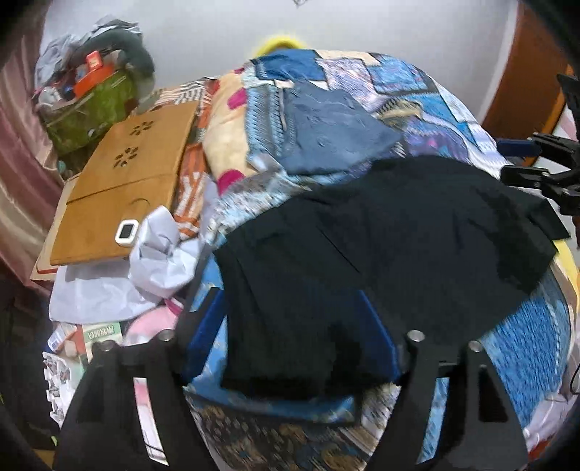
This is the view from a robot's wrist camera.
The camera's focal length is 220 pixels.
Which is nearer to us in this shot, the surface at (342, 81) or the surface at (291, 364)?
The surface at (291, 364), I think.
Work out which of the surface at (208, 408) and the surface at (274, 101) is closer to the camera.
The closer one is the surface at (208, 408).
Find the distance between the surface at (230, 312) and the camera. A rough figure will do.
Approximately 20 centimetres.
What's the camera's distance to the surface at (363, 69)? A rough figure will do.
The camera is 56 centimetres from the surface at (363, 69).
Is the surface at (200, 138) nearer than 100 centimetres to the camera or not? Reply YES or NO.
YES
